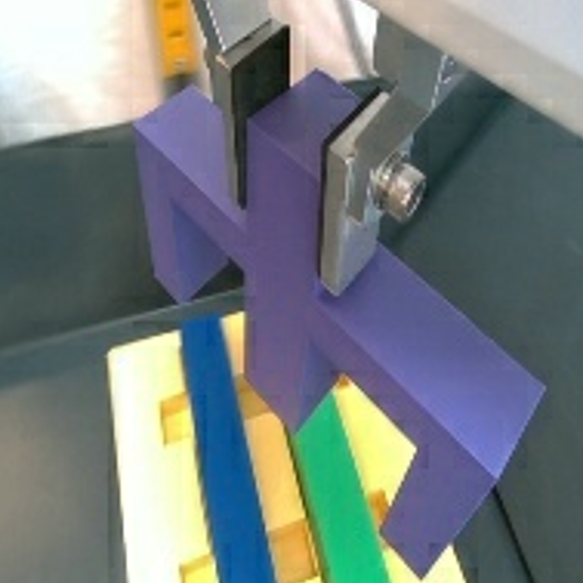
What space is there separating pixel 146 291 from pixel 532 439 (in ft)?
1.213

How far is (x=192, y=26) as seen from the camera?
1.490ft

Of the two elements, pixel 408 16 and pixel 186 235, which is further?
pixel 186 235

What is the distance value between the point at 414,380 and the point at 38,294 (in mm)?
410

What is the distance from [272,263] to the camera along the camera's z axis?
0.521 feet

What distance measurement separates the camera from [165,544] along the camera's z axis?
1.104ft

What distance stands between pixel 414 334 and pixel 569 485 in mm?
317

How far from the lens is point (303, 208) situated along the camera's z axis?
0.137m

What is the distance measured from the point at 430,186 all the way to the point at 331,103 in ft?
1.349

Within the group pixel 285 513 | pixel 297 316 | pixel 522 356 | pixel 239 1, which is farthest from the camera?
pixel 522 356

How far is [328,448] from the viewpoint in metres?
0.350

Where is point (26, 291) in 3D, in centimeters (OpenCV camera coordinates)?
(-24.7, 0.0, 43.7)

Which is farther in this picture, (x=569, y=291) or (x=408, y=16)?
(x=569, y=291)

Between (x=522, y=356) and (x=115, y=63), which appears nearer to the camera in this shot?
(x=522, y=356)

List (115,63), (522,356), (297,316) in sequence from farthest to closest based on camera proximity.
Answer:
(115,63) > (522,356) > (297,316)

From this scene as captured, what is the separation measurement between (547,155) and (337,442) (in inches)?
11.12

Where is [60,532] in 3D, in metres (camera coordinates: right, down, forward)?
(-0.193, 0.151, 0.386)

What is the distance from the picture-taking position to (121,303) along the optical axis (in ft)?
1.576

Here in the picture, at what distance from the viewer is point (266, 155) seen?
138 millimetres

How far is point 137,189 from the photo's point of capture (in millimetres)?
422

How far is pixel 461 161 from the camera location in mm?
510

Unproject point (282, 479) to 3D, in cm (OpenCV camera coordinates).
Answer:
(-0.7, 10.8, 36.4)

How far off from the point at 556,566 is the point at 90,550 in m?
0.374
